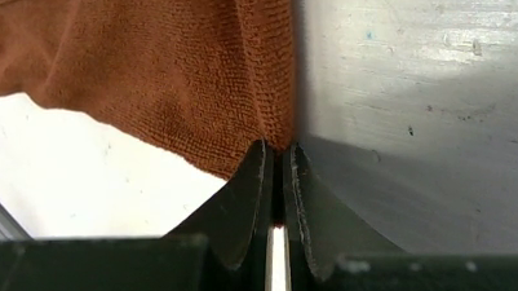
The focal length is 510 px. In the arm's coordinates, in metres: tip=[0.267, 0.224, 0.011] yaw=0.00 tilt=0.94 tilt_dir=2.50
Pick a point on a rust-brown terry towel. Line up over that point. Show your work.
Rust-brown terry towel: pixel (146, 23)
Spot straight below the gripper: (292, 148)
Offset right in the image ≈ -0.061 m
Offset up in the image ≈ 0.029 m
Image right, in the arm's axes = (cos(yaw), sin(yaw)) = (cos(0.00), sin(0.00)) = (1.000, 0.000)
Image up, in the arm's axes = (-sin(yaw), cos(yaw)) = (0.000, 1.000)
Move = offset right * image right + offset up * image up = -0.061 * (1.000, 0.000) + 0.029 * (0.000, 1.000) = (-0.061, 0.029) m
Target = tip + move = (0.267, 0.224) + (-0.061, 0.029) = (0.206, 0.253) m
Distance to move = sqrt((-0.061)^2 + 0.029^2) = 0.068 m
Already lined up (within 0.02 m)? 0.068 >= 0.02, so no
